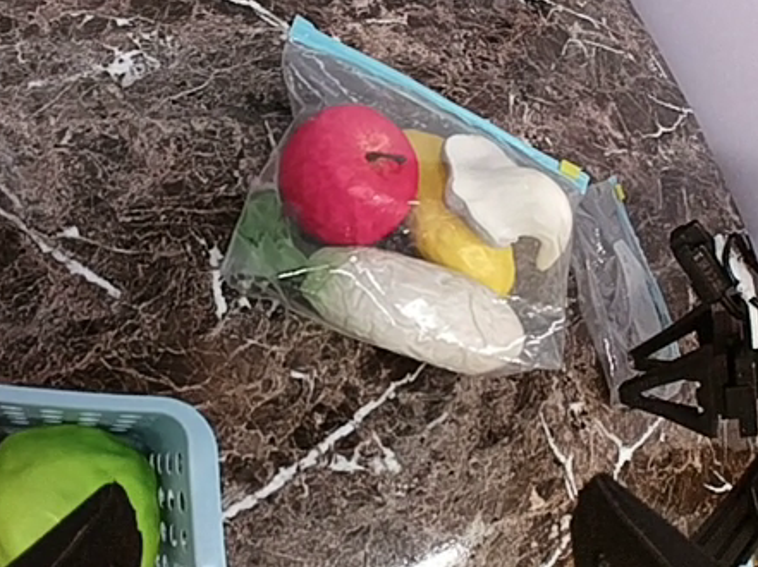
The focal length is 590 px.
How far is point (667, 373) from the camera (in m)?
0.347
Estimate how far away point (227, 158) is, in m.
0.341
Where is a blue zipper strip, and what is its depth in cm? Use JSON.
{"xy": [303, 31], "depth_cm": 35.5}
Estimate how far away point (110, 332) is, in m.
0.271
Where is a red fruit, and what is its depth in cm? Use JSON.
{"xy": [349, 169], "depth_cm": 29.7}
